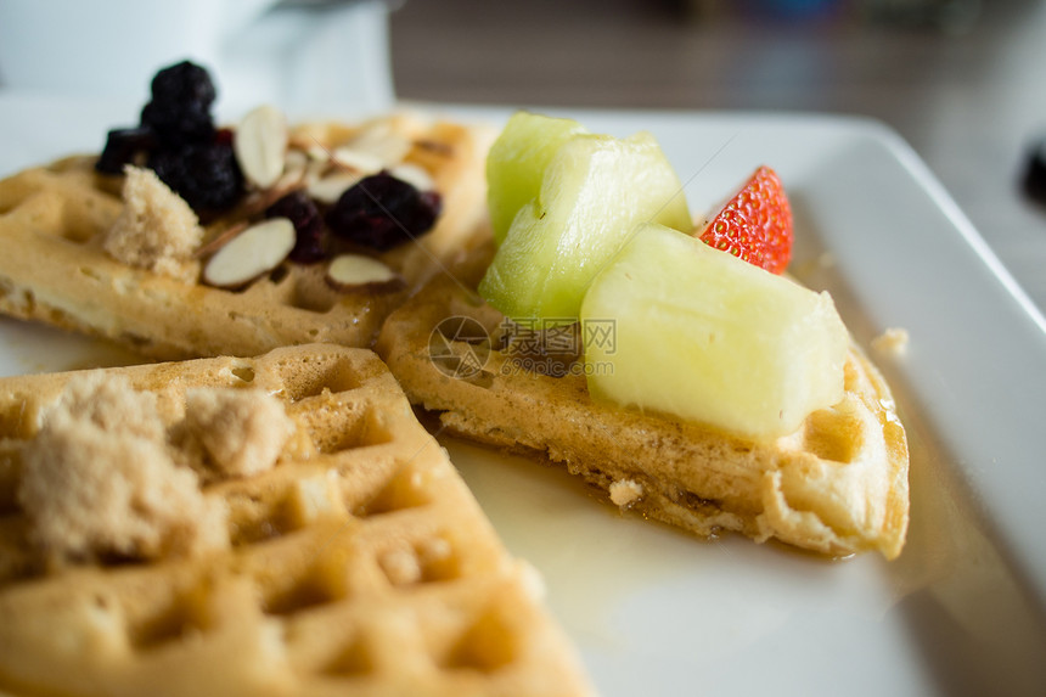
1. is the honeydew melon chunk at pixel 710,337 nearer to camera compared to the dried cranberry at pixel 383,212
yes
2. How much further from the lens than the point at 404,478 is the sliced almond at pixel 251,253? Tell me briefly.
That's about 36 mm.
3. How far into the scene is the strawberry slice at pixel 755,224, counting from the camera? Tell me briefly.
176 mm or so.
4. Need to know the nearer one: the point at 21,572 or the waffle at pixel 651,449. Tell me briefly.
That's the point at 21,572.
